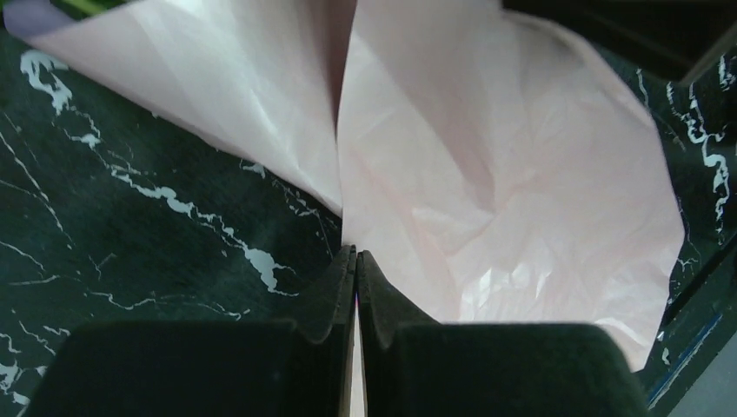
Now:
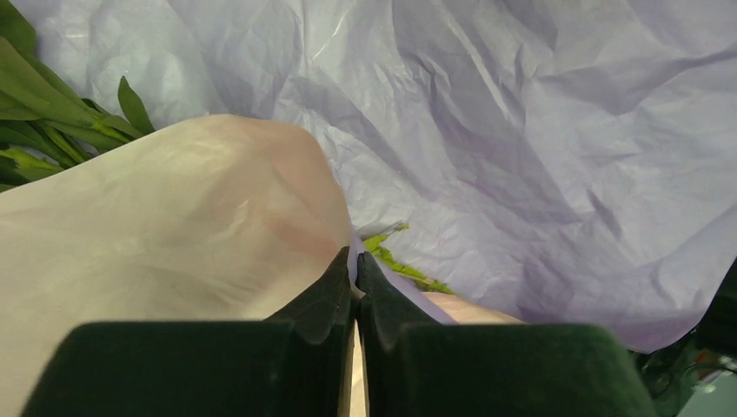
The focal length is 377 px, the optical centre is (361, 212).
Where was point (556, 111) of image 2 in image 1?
out of view
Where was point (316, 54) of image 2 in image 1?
out of view
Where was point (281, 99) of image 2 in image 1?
out of view
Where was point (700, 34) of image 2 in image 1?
out of view
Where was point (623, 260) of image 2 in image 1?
out of view
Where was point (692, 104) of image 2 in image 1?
out of view
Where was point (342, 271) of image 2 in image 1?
on the gripper
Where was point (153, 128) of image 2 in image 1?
out of view
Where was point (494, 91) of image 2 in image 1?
out of view
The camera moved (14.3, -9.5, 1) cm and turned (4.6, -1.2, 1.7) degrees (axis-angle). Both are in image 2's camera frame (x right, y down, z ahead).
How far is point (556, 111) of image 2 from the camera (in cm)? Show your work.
Match in image 1: out of view, so can't triangulate
Depth ~ 21.1 cm
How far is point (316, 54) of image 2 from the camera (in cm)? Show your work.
Match in image 1: out of view, so can't triangulate
Depth ~ 21.5 cm
